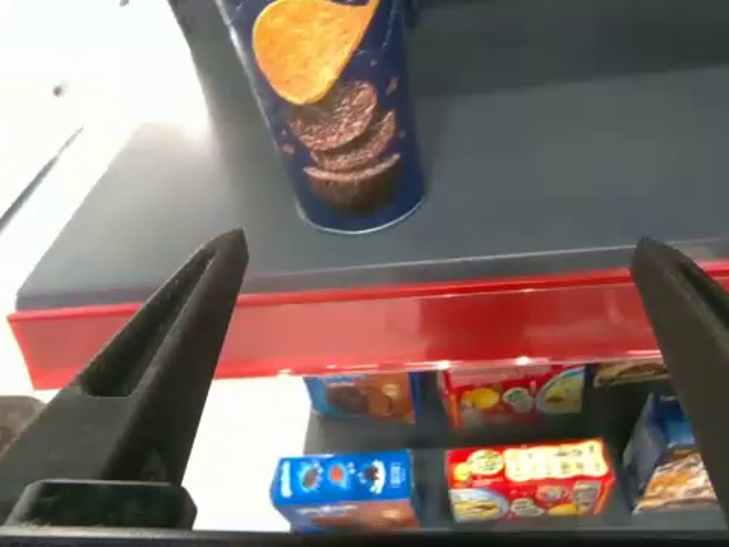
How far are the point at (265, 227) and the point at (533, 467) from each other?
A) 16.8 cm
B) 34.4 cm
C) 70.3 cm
B) 34.4 cm

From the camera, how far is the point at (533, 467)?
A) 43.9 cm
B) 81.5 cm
A) 43.9 cm

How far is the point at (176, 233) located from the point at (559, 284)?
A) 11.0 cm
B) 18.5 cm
B) 18.5 cm

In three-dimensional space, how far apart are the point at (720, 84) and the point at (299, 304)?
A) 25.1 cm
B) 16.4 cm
A) 25.1 cm

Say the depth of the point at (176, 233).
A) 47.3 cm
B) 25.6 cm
B) 25.6 cm

